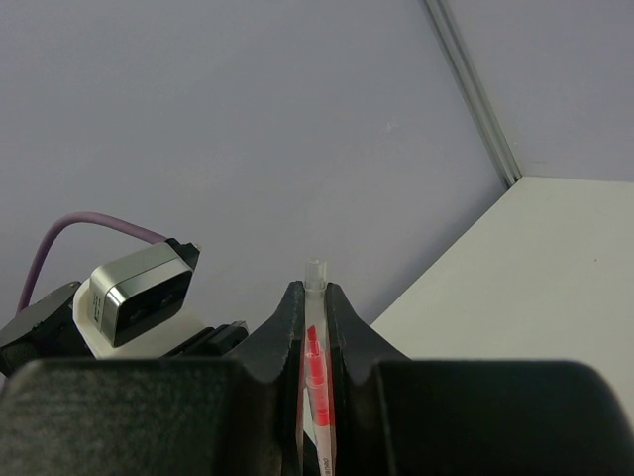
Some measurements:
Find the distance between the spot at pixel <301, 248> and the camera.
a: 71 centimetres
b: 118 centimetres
a

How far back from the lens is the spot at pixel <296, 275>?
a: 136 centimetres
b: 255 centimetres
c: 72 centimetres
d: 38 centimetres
c

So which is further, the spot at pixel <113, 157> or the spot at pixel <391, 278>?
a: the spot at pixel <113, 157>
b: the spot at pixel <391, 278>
b

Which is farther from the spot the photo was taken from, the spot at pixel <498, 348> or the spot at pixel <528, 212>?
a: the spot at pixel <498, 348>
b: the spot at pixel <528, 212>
b

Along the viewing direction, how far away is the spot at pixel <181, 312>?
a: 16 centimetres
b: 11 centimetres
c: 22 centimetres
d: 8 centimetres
c

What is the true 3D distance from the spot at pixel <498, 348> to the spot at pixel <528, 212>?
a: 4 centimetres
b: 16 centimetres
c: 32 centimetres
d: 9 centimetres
c

